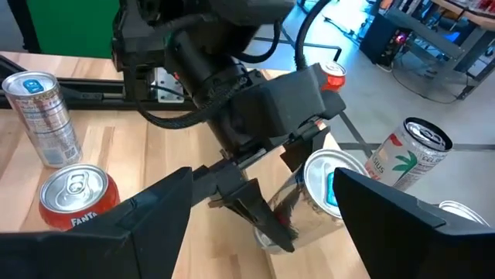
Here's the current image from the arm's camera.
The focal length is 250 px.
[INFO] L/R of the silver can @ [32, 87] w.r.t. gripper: left
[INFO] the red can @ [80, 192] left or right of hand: left
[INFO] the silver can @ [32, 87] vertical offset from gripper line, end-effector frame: 0.6 cm up
